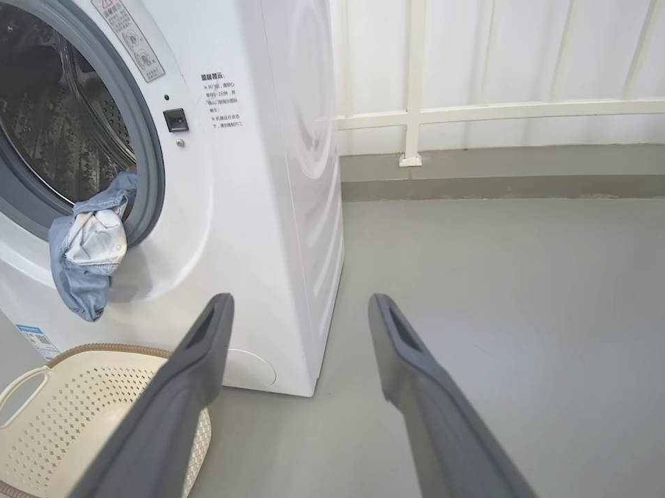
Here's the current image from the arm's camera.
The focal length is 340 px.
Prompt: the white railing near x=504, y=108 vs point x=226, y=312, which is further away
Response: white railing near x=504, y=108

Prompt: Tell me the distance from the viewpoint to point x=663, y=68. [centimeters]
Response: 91.7

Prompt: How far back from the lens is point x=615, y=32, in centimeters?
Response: 88.8

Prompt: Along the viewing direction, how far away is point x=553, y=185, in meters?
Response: 1.011

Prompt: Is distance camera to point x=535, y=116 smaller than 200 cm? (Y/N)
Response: Y.

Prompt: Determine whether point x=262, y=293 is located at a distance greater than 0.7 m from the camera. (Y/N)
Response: N.

